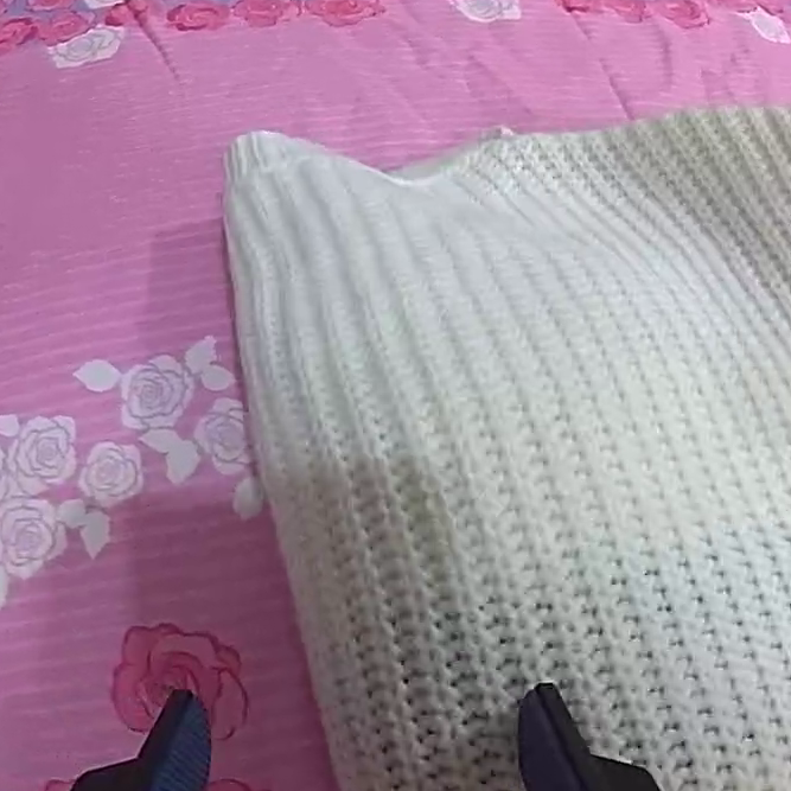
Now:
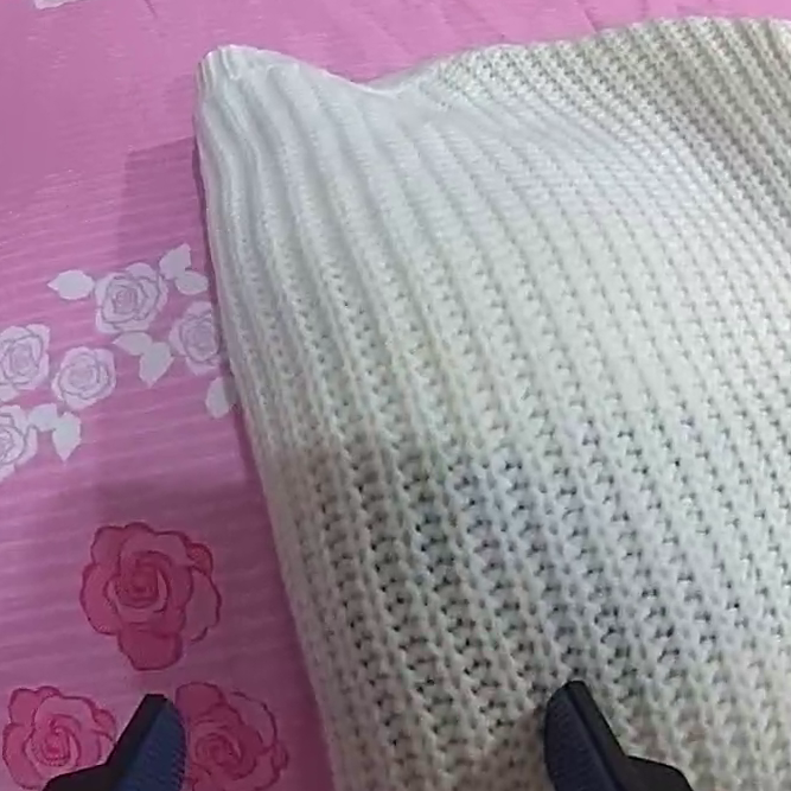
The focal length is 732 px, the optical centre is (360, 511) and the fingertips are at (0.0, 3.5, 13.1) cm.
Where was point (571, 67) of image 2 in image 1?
[602, 161]
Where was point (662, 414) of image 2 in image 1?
[686, 549]
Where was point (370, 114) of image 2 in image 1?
[403, 214]
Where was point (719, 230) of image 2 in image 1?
[747, 346]
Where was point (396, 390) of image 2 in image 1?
[424, 509]
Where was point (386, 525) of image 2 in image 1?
[412, 640]
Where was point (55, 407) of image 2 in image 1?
[82, 503]
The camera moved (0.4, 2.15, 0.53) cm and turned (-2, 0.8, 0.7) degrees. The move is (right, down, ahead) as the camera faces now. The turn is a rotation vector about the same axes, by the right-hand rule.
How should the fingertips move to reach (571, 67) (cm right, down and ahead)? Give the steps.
Same point in image 1: (602, 161)
Lens distortion: too large to triangulate
Depth by eye ≈ 19.5 cm
Right of the camera ≈ 6.7 cm
Down from the camera ≈ -14.2 cm
Offset = (right, down, depth) − fingertips = (6.7, -14.2, 19.5) − (0.0, 3.5, 13.1) = (6.7, -17.7, 6.4) cm
Between the fingers? no
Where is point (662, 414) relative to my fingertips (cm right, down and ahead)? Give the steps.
Same point in image 1: (686, 549)
Lens distortion: too large to triangulate
Depth by eye ≈ 13.8 cm
Right of the camera ≈ 6.1 cm
Down from the camera ≈ -2.0 cm
Offset = (right, down, depth) − fingertips = (6.1, -2.0, 13.8) − (0.0, 3.5, 13.1) = (6.1, -5.5, 0.7) cm
Between the fingers? no
